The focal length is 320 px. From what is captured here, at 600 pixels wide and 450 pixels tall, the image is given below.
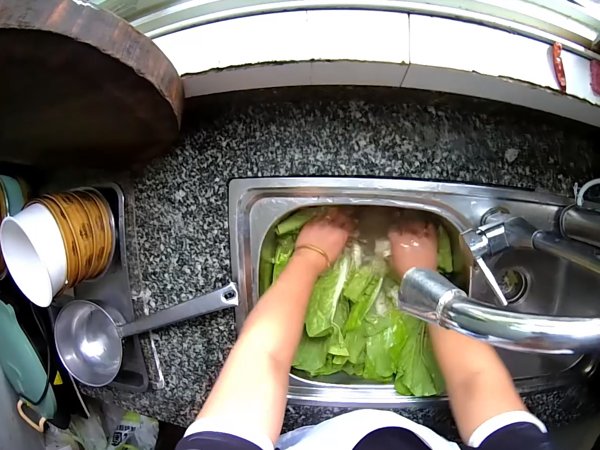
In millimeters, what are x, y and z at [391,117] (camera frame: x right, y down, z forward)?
(120, -150, 404)

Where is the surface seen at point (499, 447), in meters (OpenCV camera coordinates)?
(0.185, 0.213, 0.201)

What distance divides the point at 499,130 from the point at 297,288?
374 millimetres

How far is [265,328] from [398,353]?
0.884 ft

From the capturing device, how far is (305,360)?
0.499 m

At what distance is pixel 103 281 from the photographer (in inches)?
21.61

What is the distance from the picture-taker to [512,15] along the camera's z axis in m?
0.221

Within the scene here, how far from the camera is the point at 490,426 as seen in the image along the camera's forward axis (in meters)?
0.228

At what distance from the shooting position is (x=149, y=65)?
23.5 centimetres

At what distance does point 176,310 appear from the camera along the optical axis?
44.6 centimetres

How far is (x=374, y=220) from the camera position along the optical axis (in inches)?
21.68

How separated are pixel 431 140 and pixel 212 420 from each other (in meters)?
0.430

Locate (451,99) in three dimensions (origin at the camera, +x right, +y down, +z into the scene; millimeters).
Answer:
(186, -168, 350)

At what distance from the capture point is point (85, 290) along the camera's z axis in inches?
21.67

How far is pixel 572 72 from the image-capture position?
22.0 cm

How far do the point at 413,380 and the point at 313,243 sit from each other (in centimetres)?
28.2
